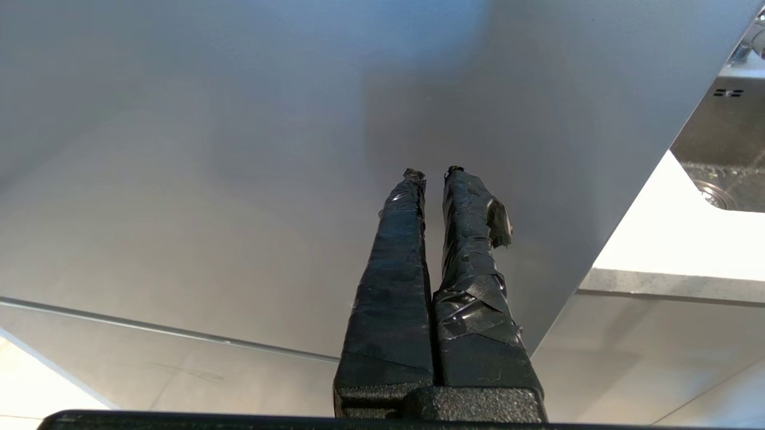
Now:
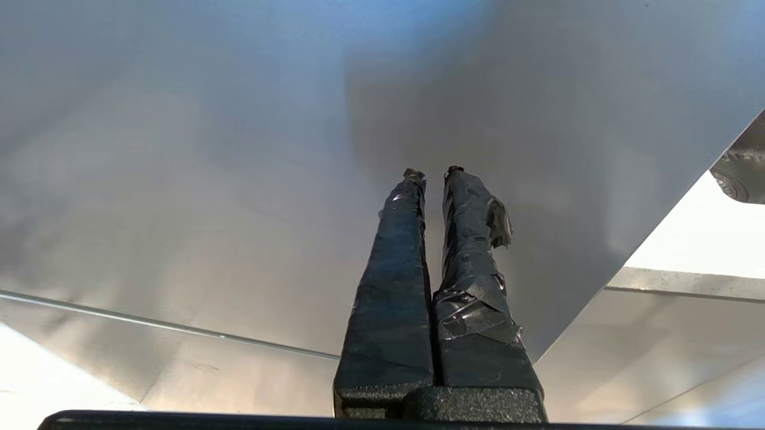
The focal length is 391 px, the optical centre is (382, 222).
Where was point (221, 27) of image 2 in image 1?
[242, 38]
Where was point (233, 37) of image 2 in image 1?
[252, 47]
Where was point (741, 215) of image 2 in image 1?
[724, 221]
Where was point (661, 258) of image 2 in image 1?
[650, 261]
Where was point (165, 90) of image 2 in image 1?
[190, 94]
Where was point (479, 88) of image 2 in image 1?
[461, 88]
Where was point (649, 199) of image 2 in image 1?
[617, 186]
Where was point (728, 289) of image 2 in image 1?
[714, 292]
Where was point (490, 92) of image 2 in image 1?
[471, 91]
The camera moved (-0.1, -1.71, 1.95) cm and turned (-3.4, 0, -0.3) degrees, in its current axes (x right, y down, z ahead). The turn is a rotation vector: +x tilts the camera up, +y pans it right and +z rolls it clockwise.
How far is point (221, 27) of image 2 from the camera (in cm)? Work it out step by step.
Match in image 1: (242, 38)
Lens distortion: small
Corrected for the turn = (242, 38) rotated by (3.4, 0, 0.3) degrees = (239, 8)
Disparity in y = 8 - 27 = -19 px
Pixels from centre = 8 - 222 = -214 px
Depth = (focal length · move down - pixels from centre · move ahead) / disparity = (391 · (-1.71) - (-214) · 1.95) / (-19) = (-668.61 - (-417.3)) / (-19) = -251.31 / (-19) = 13.2 cm
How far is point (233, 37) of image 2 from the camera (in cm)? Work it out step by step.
Match in image 1: (252, 47)
Lens distortion: small
Corrected for the turn = (252, 47) rotated by (3.4, 0, 0.3) degrees = (249, 18)
Disparity in y = 18 - 37 = -19 px
Pixels from centre = 18 - 222 = -204 px
Depth = (focal length · move down - pixels from centre · move ahead) / disparity = (391 · (-1.71) - (-204) · 1.95) / (-19) = (-668.61 - (-397.8)) / (-19) = -270.81 / (-19) = 14.3 cm
